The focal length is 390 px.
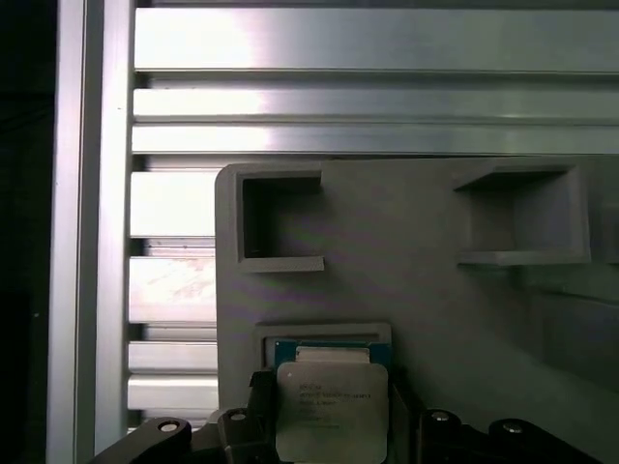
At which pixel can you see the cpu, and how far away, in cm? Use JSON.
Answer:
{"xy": [331, 406], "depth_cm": 14.3}

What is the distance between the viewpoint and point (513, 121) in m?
0.182

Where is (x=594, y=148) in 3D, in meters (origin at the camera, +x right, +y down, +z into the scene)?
(0.136, -0.042, 0.181)

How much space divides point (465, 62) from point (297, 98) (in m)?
0.082

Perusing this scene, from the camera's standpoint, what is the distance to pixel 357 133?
18.2cm

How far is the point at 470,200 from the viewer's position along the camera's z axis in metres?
0.173

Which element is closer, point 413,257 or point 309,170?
point 309,170

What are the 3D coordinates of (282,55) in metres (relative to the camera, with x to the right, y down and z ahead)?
(-0.012, -0.086, 0.183)

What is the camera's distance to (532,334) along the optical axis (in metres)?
0.171

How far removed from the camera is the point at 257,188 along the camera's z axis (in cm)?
15.7

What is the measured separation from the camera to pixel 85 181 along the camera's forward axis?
0.180 m

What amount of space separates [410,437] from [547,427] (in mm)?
98

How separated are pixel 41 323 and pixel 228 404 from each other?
3.595 feet

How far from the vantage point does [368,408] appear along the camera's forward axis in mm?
143

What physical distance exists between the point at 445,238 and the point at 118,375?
0.163m

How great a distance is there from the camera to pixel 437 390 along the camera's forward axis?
6.69 inches

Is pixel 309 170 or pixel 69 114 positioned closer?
pixel 309 170

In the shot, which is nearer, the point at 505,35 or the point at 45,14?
the point at 505,35
